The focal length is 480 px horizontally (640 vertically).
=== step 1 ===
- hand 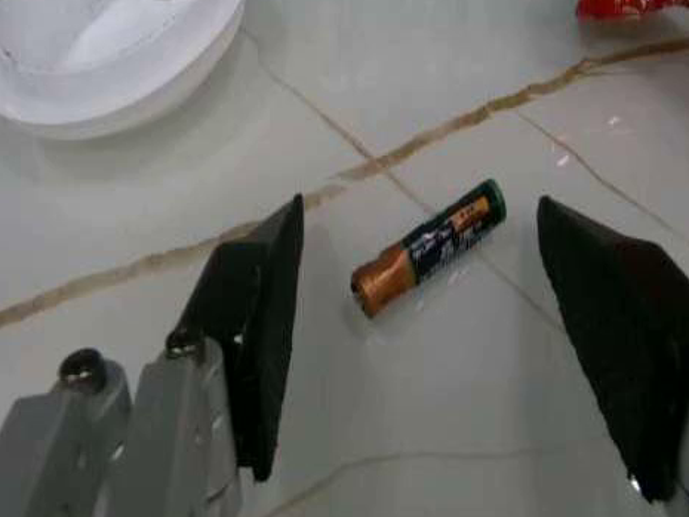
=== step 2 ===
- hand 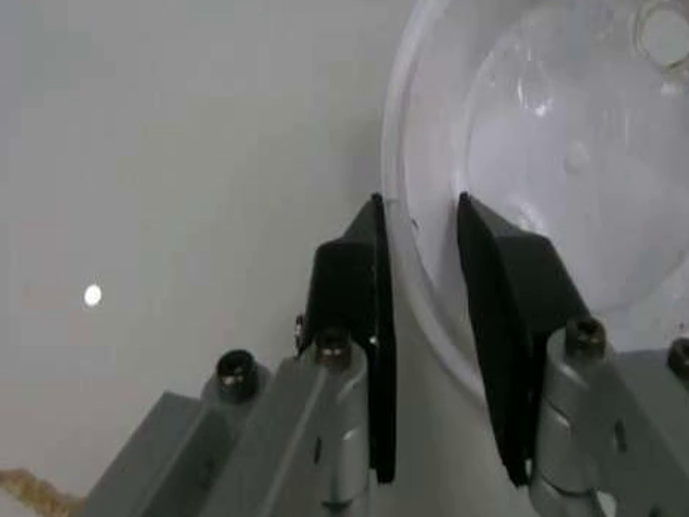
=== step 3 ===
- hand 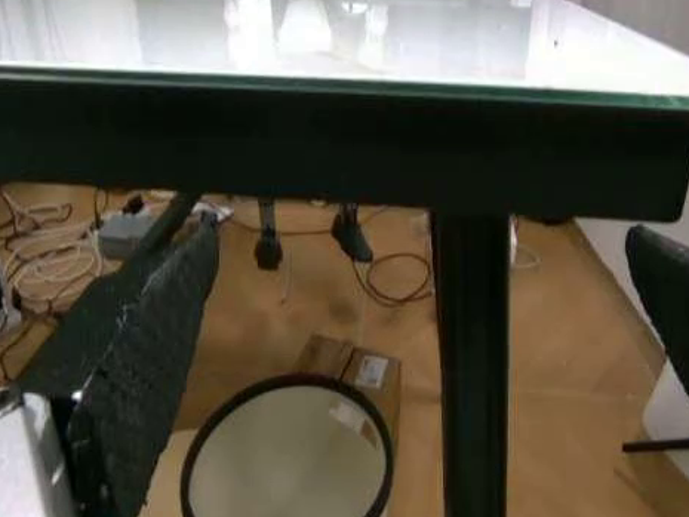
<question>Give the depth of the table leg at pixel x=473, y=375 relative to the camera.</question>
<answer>31cm.</answer>
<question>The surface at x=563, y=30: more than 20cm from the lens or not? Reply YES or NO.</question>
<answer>YES.</answer>
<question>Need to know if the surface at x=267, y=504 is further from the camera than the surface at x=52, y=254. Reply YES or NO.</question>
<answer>NO.</answer>
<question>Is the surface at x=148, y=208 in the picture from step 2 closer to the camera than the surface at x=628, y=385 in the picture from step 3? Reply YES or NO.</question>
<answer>YES.</answer>
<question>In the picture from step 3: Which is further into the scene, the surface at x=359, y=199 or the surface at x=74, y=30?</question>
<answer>The surface at x=74, y=30.</answer>
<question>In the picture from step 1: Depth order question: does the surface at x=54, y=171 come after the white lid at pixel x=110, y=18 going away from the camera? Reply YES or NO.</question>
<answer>NO.</answer>
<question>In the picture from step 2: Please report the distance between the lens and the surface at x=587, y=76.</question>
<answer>15cm.</answer>
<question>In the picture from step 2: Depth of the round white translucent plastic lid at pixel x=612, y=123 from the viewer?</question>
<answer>15cm.</answer>
